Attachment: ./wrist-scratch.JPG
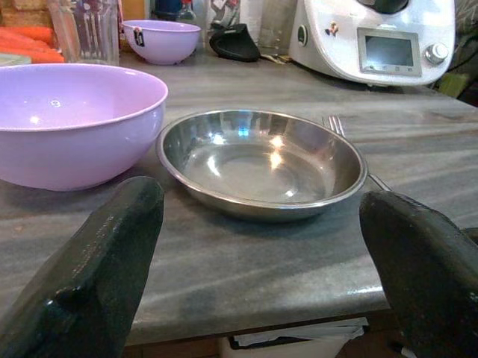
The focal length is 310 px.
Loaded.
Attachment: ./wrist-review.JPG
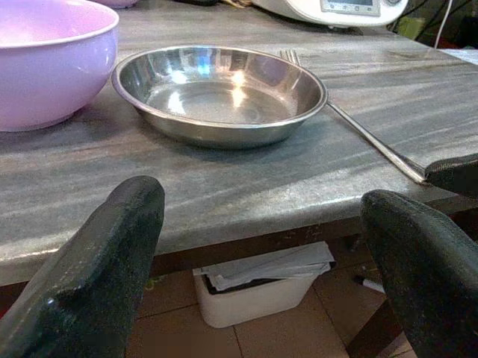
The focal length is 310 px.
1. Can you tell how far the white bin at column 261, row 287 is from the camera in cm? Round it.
73 centimeters
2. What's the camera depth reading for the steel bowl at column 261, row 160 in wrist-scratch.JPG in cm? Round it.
27 centimeters
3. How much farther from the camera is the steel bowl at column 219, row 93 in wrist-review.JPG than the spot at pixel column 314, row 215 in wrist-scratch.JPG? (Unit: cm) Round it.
7 centimeters
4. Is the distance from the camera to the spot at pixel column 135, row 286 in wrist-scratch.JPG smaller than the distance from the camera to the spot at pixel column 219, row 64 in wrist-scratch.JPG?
yes
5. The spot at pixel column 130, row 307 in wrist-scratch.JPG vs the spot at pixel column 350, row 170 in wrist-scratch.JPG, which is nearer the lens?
the spot at pixel column 130, row 307 in wrist-scratch.JPG
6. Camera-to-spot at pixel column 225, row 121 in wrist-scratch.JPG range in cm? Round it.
28 centimeters
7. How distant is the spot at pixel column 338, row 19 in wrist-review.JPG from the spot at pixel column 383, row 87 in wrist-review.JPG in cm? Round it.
24 centimeters
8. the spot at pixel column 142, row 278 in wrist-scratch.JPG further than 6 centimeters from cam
yes
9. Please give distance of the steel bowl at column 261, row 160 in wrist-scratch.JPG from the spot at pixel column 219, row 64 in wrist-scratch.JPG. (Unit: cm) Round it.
40 centimeters
